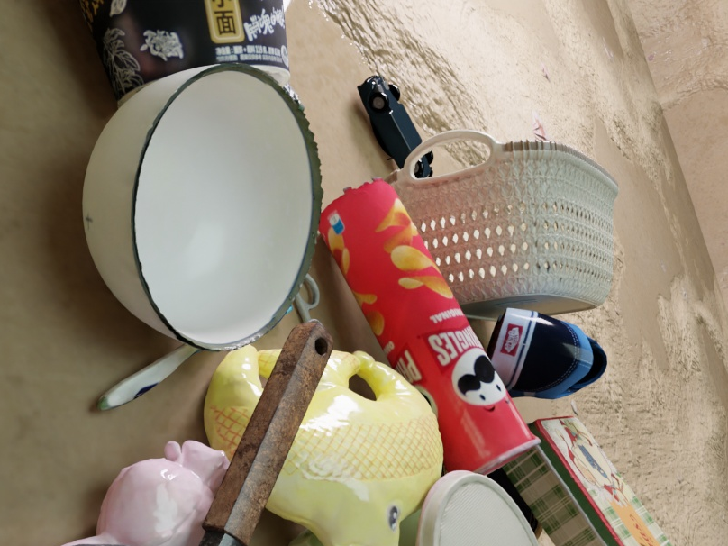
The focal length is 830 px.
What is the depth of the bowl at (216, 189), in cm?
45.9
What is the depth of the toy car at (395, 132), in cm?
79.5
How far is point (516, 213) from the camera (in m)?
0.71
